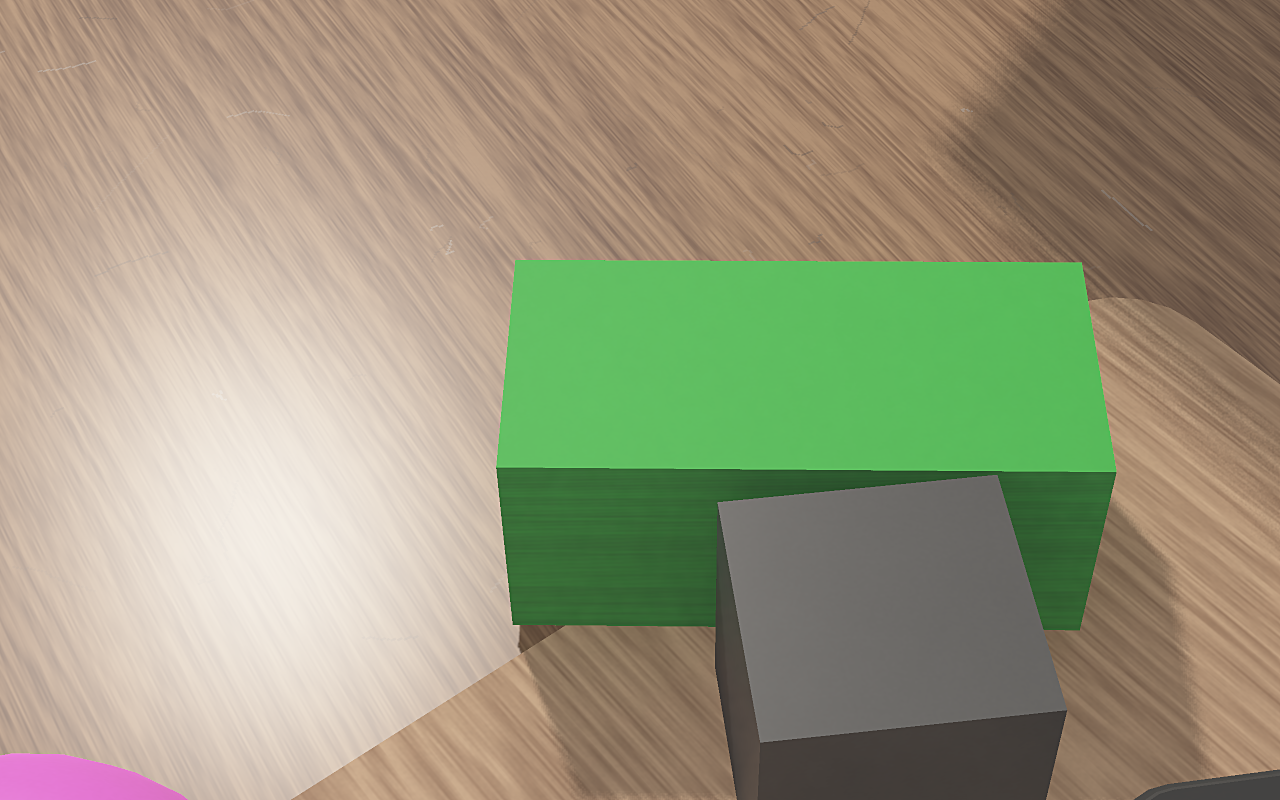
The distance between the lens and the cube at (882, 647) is 11 inches.
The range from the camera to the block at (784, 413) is 12 inches.
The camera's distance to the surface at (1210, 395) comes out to 14 inches.
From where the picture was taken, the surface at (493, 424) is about 14 inches away.
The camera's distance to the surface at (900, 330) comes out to 13 inches.
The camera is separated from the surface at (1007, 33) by 17 inches.
